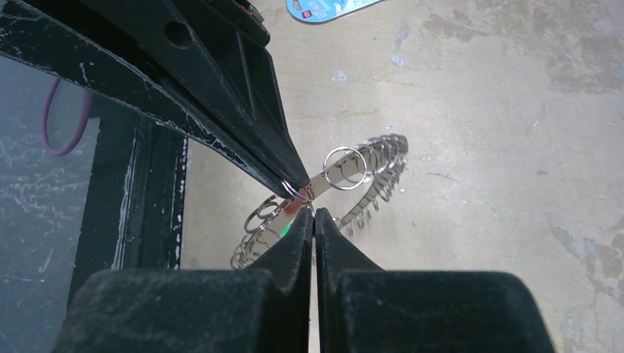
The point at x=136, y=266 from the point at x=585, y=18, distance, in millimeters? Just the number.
558
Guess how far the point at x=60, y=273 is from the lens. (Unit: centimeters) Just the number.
32.6
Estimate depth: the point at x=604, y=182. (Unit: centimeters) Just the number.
30.2
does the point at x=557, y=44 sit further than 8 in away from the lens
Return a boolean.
True
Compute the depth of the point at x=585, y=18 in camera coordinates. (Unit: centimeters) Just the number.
35.8
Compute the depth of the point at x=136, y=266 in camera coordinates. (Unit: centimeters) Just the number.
32.1
